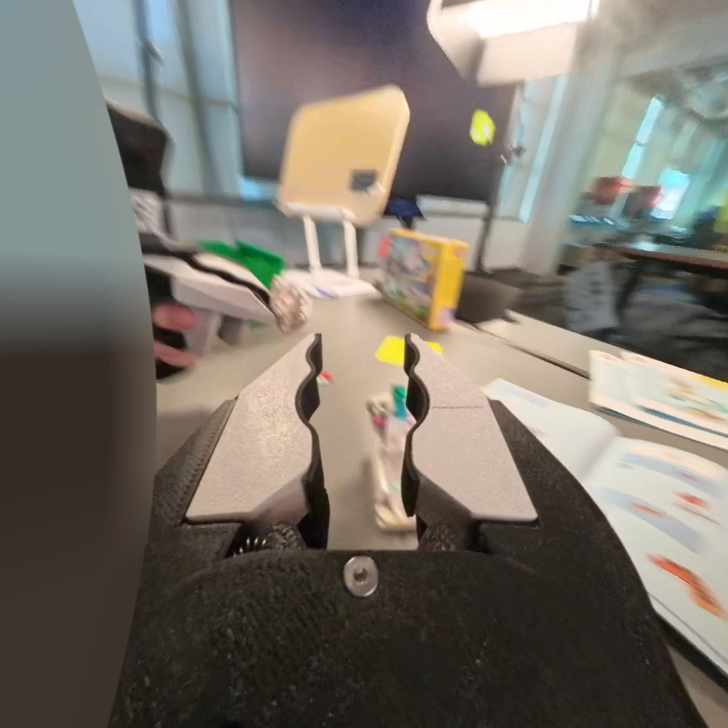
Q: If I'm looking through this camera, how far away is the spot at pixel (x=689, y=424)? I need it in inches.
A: I'd estimate 12.6 in.
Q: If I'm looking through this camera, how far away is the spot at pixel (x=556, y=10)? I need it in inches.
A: I'd estimate 21.1 in.
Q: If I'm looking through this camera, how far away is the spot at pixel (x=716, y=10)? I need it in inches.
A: I'd estimate 121.5 in.
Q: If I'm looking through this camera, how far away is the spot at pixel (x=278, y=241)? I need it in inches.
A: I'd estimate 115.5 in.
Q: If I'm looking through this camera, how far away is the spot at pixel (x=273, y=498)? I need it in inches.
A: I'd estimate 2.6 in.
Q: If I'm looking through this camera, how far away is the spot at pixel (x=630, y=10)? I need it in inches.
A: I'd estimate 122.0 in.
